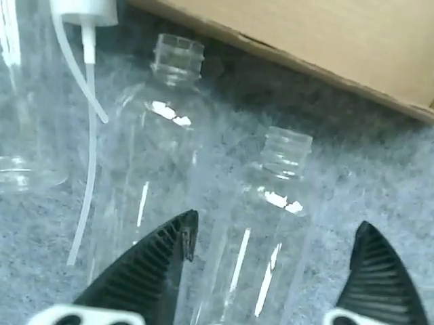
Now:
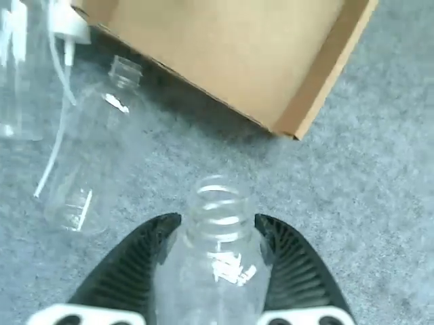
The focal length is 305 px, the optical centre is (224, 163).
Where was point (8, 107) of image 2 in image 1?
[14, 134]
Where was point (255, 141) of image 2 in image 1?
[391, 139]
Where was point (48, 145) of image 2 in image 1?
[78, 181]
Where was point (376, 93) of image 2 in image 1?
out of view
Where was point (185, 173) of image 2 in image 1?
hidden
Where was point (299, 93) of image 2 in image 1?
out of view
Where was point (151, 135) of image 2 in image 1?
[225, 149]
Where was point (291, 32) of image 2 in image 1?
out of view
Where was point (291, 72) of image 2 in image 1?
out of view
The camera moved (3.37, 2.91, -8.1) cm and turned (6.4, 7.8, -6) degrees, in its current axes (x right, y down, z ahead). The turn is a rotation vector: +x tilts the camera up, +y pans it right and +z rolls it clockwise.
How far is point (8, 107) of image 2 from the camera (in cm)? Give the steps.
In image 1: (14, 134)
Lens distortion: small
With the camera's turn undone = (14, 134) rotated by (-6.4, -7.8, 6) degrees = (-49, 140)
Disparity in x = -49 - 8 = -57 px
Pixels from centre = -49 - 224 = -273 px
Depth = (focal length * move right - pixels from centre * move ahead) / disparity = (305 * 3.37 - (-273) * (-8.1)) / (-57) = (1027.85 - 2211.3) / (-57) = -1183.45 / (-57) = 20.8 cm
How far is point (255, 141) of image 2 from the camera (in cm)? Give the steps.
In image 1: (391, 139)
Lens distortion: small
With the camera's turn undone = (391, 139) rotated by (-6.4, -7.8, 6) degrees = (340, 188)
Disparity in x = 340 - 255 = 85 px
Pixels from centre = 340 - 224 = 116 px
Depth = (focal length * move right - pixels from centre * move ahead) / disparity = (305 * 3.37 - 116 * (-8.1)) / 85 = (1027.85 - (-939.6)) / 85 = 1967.45 / 85 = 23.1 cm
